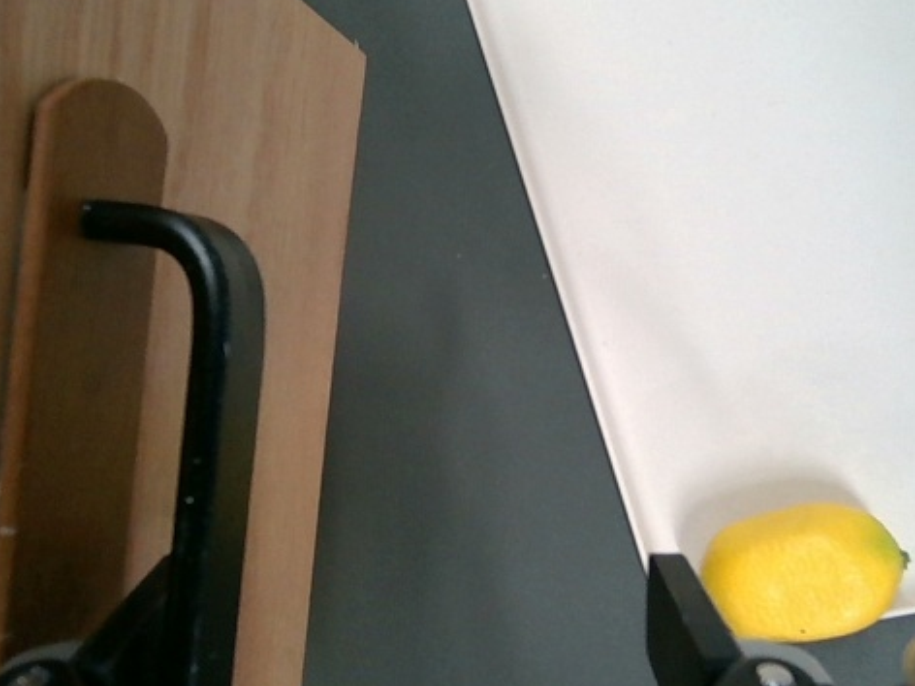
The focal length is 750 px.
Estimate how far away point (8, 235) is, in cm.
12.6
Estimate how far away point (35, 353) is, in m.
0.127
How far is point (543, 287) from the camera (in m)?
0.381
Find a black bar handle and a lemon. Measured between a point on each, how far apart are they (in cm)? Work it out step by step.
Black bar handle: pixel (206, 487), depth: about 11.6 cm
Lemon: pixel (801, 572), depth: about 30.3 cm
Gap in the image plane: about 19.4 cm
Depth gap = 30.3 - 11.6 = 18.7 cm
Distance = sqrt(gap in the image plane^2 + depth gap^2) = sqrt(19.4^2 + 18.7^2) = 26.9 cm
